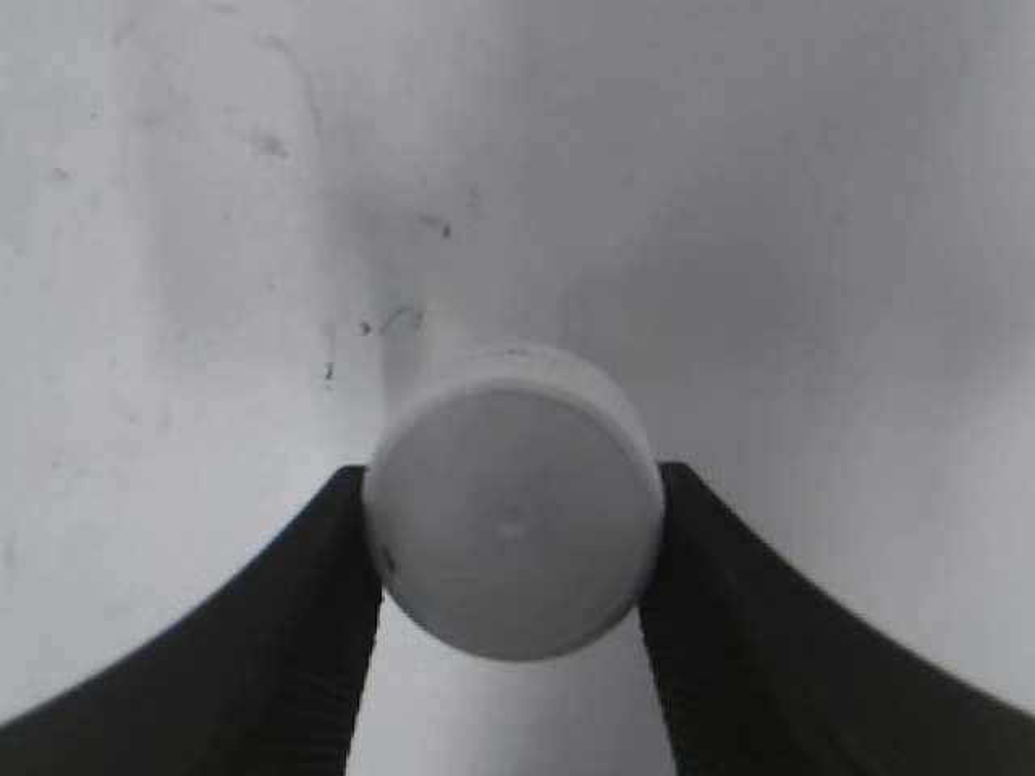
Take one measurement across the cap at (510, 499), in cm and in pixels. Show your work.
Physical size ≈ 4.0 cm
Edges: (417, 395), (618, 621)
Apparent size = sqrt((618 - 417)^2 + (621 - 395)^2) = 302 px
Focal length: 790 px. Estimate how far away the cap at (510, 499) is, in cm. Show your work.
Depth = focal length * physical size / apparent size = 790 * 4.0 / 302 = 10.5 cm
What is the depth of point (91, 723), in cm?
6.2
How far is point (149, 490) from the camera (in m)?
0.145
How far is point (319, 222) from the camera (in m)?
0.126
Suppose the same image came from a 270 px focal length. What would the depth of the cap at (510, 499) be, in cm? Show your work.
Depth = focal length * physical size / apparent size = 270 * 4.0 / 302 = 3.6 cm
